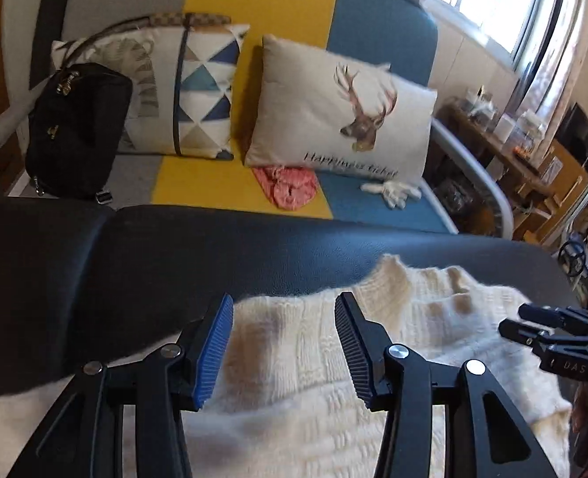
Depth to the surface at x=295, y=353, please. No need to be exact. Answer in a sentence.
It's 6 inches away.
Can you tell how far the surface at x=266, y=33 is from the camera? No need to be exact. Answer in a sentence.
It's 20 inches away.
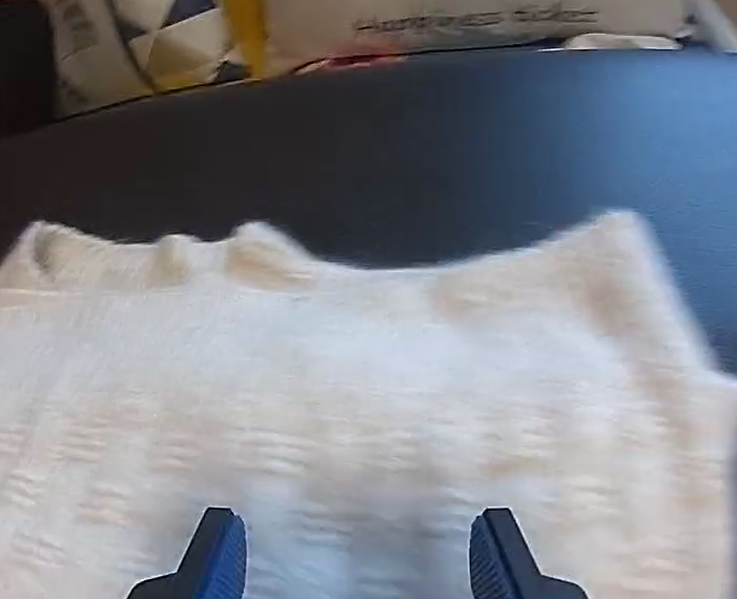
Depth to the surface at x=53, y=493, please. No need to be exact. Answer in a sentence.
It's 7 inches away.
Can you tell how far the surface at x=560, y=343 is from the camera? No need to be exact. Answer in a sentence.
It's 7 inches away.
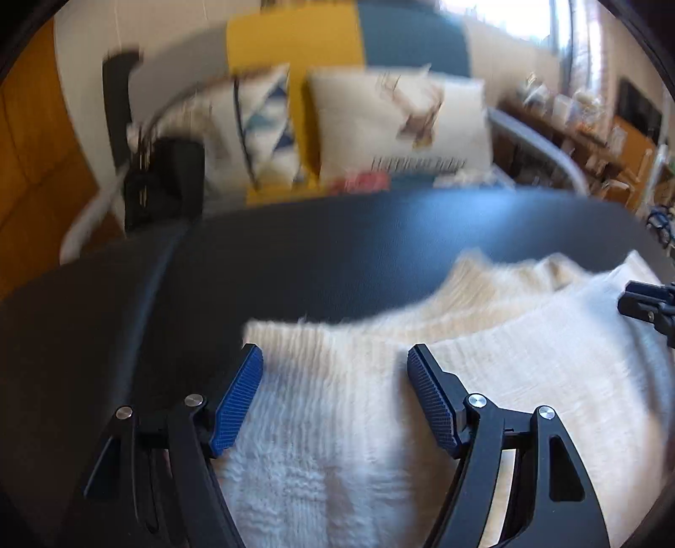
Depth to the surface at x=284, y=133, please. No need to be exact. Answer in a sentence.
It's 22 inches away.
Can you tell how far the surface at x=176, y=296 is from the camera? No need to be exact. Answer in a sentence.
It's 8 inches away.
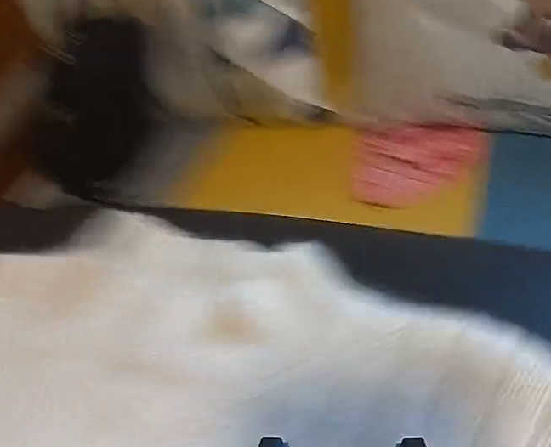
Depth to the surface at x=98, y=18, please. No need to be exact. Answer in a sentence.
It's 27 inches away.
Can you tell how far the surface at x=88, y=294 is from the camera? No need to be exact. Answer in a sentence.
It's 11 inches away.
